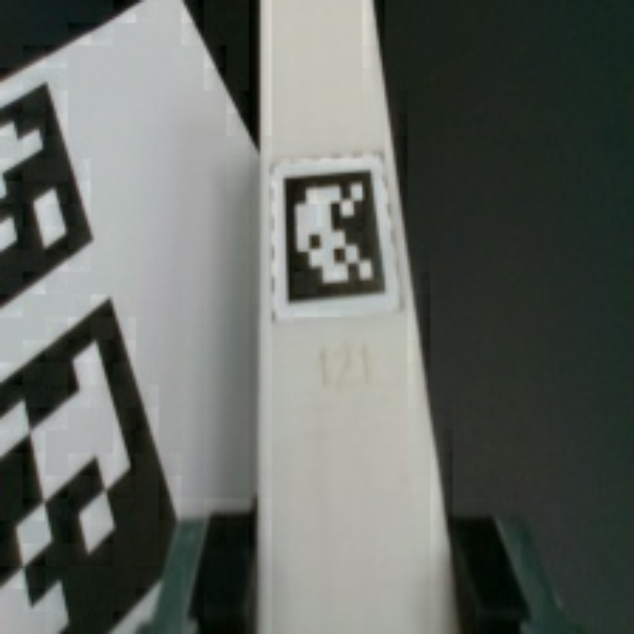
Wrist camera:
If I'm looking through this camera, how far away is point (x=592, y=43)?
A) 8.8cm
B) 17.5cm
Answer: B
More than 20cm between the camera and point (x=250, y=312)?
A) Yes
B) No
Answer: B
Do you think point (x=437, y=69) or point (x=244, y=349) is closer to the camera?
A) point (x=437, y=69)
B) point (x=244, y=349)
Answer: B
